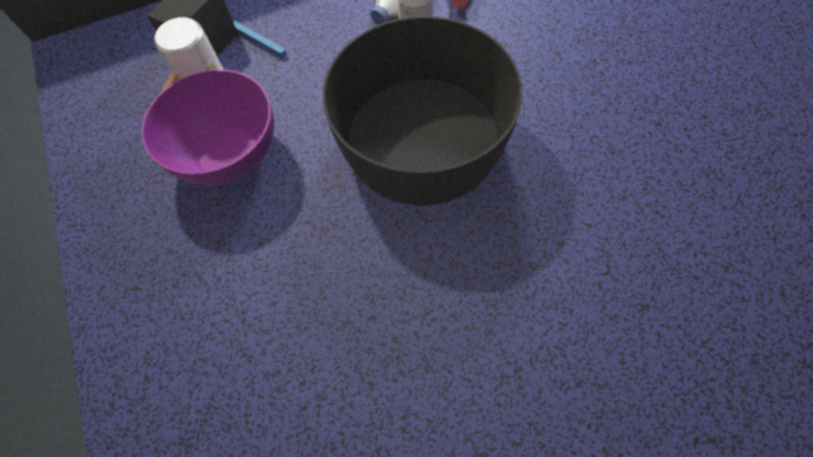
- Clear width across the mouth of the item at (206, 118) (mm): 169
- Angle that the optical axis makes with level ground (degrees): 64
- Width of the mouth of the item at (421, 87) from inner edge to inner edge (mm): 250
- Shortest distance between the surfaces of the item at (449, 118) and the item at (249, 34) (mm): 163
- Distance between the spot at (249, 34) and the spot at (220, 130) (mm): 188
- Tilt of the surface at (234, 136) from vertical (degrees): 90
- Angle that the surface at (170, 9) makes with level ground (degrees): 0
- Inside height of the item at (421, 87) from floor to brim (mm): 108
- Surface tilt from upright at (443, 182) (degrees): 5
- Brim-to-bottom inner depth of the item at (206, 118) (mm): 77
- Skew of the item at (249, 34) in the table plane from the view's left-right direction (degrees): 36
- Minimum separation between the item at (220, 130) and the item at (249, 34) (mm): 117
